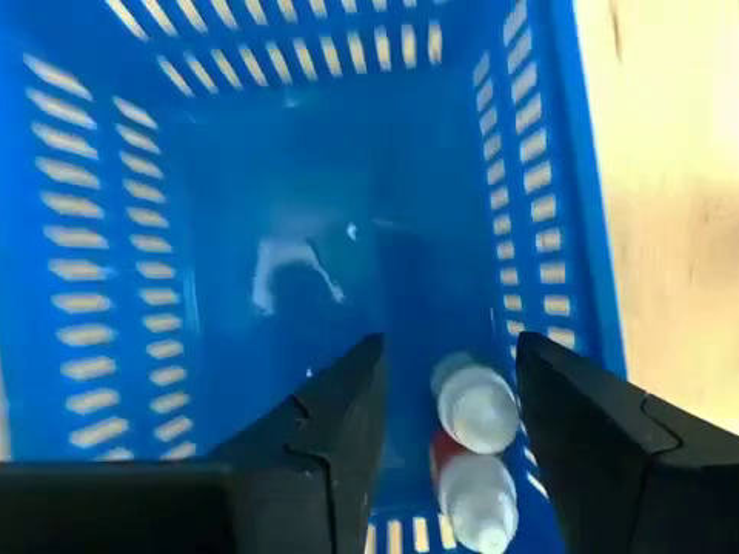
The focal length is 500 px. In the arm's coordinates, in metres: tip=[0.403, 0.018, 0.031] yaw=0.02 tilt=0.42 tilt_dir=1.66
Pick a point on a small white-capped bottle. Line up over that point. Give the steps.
Small white-capped bottle: at (473, 393)
Going straight down, the gripper lands at: (455, 347)
Offset right in the picture ≈ 0.002 m
Offset up in the picture ≈ -0.007 m
Picture right, in the arm's axes = (cos(yaw), sin(yaw)) = (cos(0.02), sin(0.02)) = (1.000, 0.020)
Picture up, in the arm's axes = (-sin(yaw), cos(yaw)) = (-0.020, 1.000)
Move = offset right * picture right + offset up * picture up = 0.002 * (1.000, 0.020) + (-0.007) * (-0.020, 1.000) = (0.002, -0.007) m
New position = tip + move = (0.403, 0.018) + (0.002, -0.007) = (0.405, 0.011) m
Length of the move = sqrt(0.002^2 + (-0.007)^2) = 0.007 m
Already lined up (within 0.02 m)? 0.007 < 0.02, so yes
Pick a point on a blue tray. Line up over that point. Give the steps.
Blue tray: at (288, 176)
Going straight down, the gripper lands at: (455, 347)
Offset right in the picture ≈ -0.048 m
Offset up in the picture ≈ 0.049 m
Picture right, in the arm's axes = (cos(yaw), sin(yaw)) = (cos(0.02), sin(0.02)) = (1.000, 0.020)
Picture up, in the arm's axes = (-sin(yaw), cos(yaw)) = (-0.020, 1.000)
Move = offset right * picture right + offset up * picture up = -0.048 * (1.000, 0.020) + 0.049 * (-0.020, 1.000) = (-0.049, 0.048) m
New position = tip + move = (0.403, 0.018) + (-0.049, 0.048) = (0.354, 0.066) m
Length of the move = sqrt((-0.049)^2 + 0.048^2) = 0.069 m
Already lined up (within 0.02 m)? 0.069 >= 0.02, so no
